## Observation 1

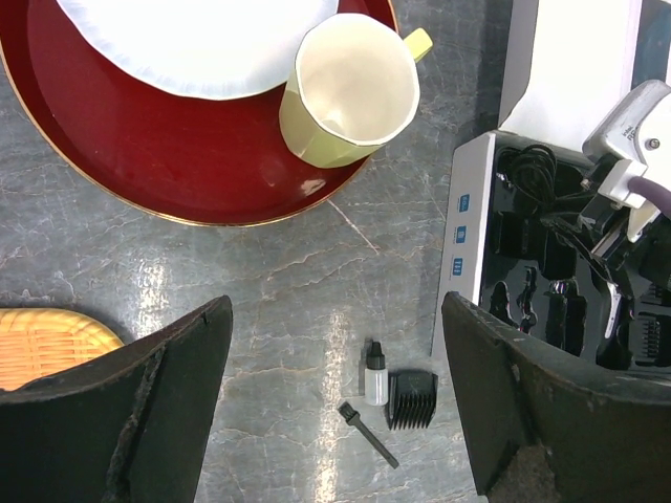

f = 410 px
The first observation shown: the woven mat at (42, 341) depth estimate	28.8 centimetres
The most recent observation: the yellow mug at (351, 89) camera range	30.9 centimetres
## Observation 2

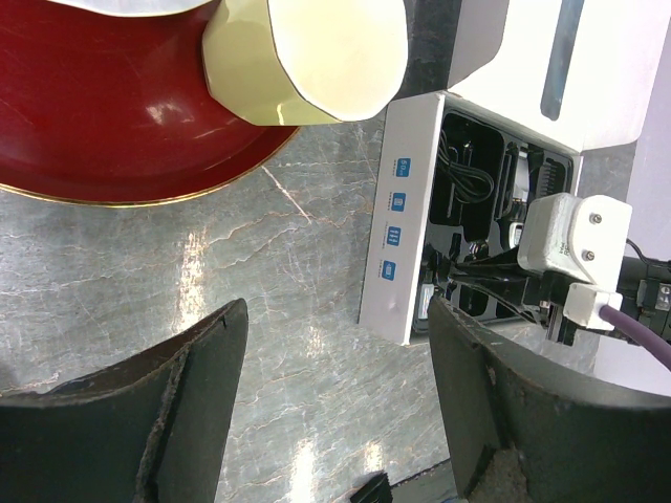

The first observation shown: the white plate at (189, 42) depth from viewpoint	30.6 centimetres
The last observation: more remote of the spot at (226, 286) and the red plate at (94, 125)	the spot at (226, 286)
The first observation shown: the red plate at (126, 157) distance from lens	31.8 centimetres
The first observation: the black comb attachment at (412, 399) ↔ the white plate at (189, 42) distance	35.0 centimetres
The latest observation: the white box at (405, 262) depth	34.0 centimetres
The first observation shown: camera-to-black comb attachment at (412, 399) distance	37.5 centimetres
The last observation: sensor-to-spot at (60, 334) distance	24.0 centimetres
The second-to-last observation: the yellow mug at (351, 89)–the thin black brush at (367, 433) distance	29.5 centimetres
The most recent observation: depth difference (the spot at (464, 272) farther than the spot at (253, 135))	8.1 centimetres
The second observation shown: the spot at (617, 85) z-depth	43.8 centimetres
